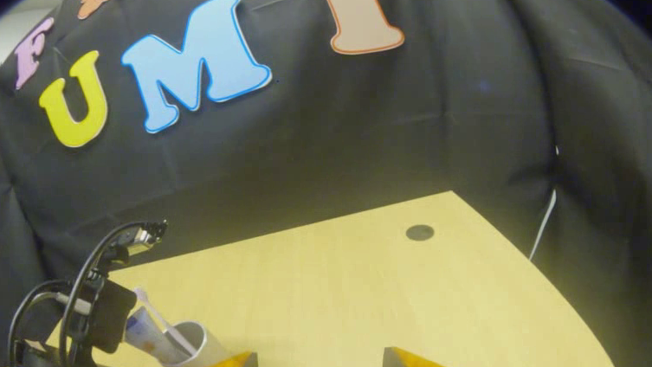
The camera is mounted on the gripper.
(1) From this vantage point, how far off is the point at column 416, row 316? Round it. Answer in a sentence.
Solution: The estimated depth of the point at column 416, row 316 from the camera is 31 centimetres.
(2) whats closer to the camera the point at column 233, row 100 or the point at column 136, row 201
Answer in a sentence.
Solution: Out of the point at column 233, row 100 and the point at column 136, row 201, closest to the camera is the point at column 233, row 100.
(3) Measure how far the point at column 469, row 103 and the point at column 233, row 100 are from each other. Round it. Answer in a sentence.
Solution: Between the point at column 469, row 103 and the point at column 233, row 100, the distance is 48 centimetres.
